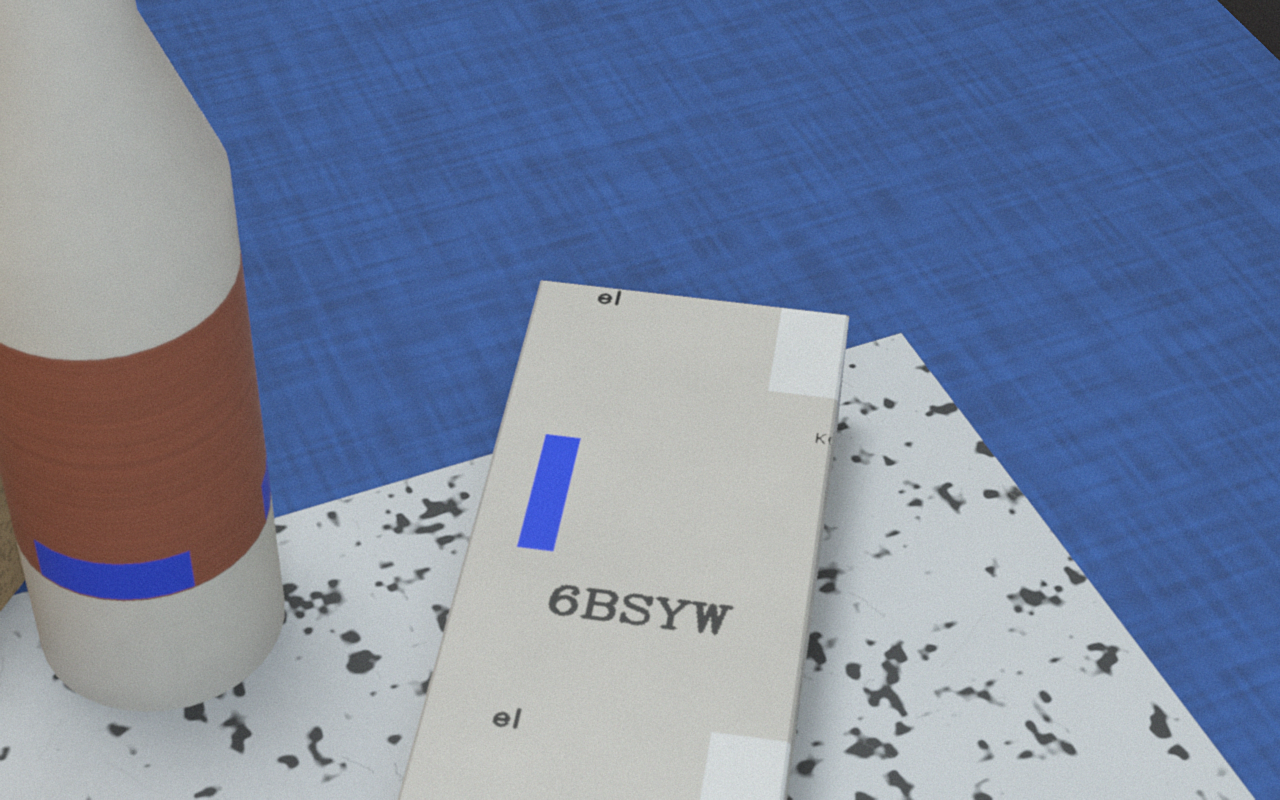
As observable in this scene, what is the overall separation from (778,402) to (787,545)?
4.8 centimetres

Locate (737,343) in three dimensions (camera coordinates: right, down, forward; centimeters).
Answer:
(2.5, -1.4, 62.5)

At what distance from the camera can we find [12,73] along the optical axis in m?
0.472

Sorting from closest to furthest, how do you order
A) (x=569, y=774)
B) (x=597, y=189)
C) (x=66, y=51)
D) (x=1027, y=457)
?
(x=66, y=51), (x=569, y=774), (x=1027, y=457), (x=597, y=189)

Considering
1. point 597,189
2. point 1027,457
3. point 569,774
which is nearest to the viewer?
point 569,774

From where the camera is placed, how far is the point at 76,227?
1.590 ft

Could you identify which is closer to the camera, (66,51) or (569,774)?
(66,51)

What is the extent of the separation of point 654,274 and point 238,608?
18.2 cm

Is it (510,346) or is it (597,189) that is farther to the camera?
(597,189)

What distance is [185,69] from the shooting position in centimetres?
76.8

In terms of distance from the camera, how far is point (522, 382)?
0.613m

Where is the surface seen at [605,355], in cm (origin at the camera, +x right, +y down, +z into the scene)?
(-0.9, -1.1, 62.0)

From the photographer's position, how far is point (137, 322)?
1.645ft

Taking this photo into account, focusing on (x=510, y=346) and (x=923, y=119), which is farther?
(x=923, y=119)

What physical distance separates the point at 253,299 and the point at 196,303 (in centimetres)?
18.3

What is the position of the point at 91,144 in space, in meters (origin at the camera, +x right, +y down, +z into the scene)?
(-0.107, -0.050, 0.479)

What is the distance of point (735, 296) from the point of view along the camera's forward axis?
2.283 ft

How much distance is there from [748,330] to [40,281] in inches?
7.97

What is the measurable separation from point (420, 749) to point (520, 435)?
0.098 m

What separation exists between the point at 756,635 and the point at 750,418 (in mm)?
70

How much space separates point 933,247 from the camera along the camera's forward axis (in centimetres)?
71.3

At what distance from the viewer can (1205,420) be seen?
66.3cm

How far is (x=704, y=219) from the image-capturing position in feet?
2.363
